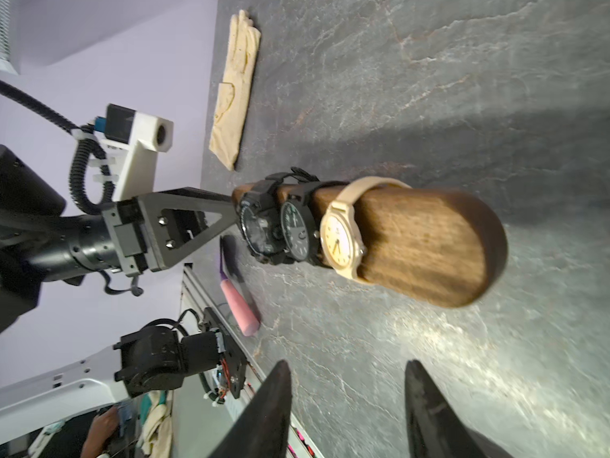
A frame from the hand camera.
Gripper needs to face the wooden stand near 425,248. What's the shift across and up/down? Give it in centimeters. Answer: 3.5 cm right, 2.5 cm up
Gripper needs to face the beige watch near 339,240. What's the shift across and up/down? Give it in centimeters. Answer: 0.4 cm left, 1.5 cm up
How far ahead along the tool axis is the beige watch near 339,240 from the TCP? Give it in centimeters. Answer: 6.5 cm
Is the gripper going to be short of the wooden stand near 425,248 even after moving 2 cm in the direction it points? Return a boolean. Answer: True
